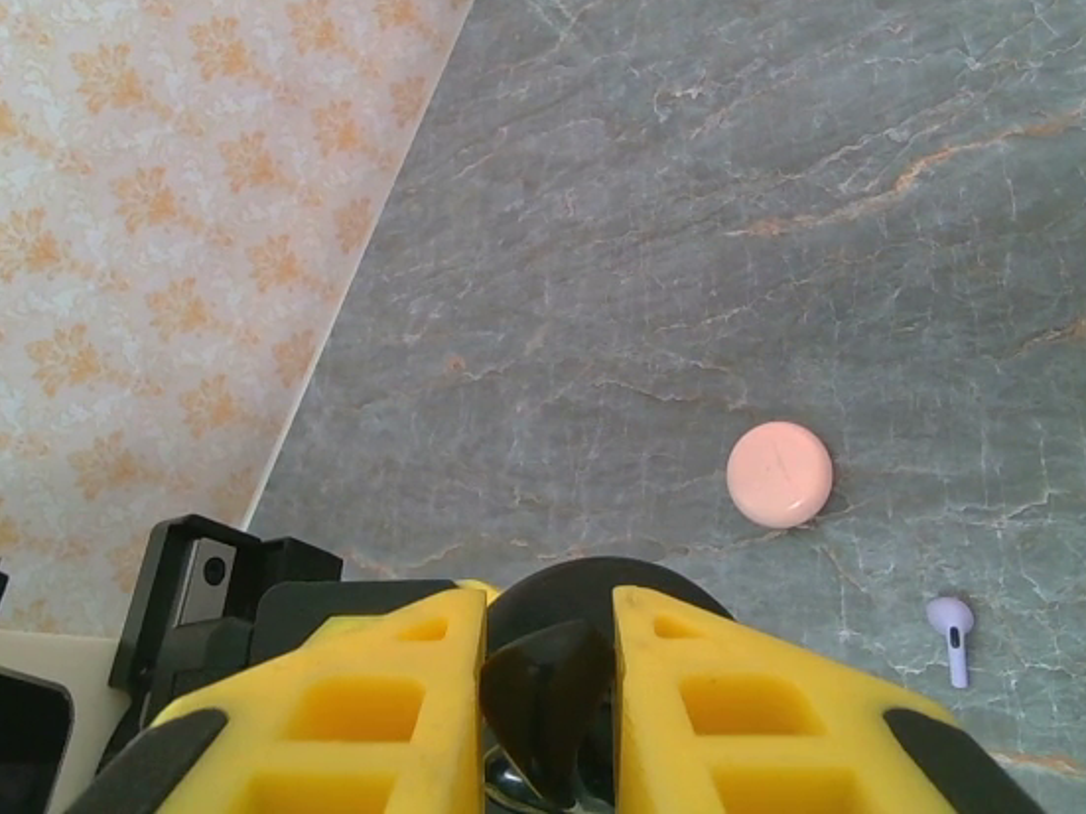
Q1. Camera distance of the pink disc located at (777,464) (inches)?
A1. Measured from the camera, the pink disc located at (777,464) is 13.9 inches away.

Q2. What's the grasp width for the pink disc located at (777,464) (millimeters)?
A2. The span of the pink disc located at (777,464) from edge to edge is 47 millimeters.

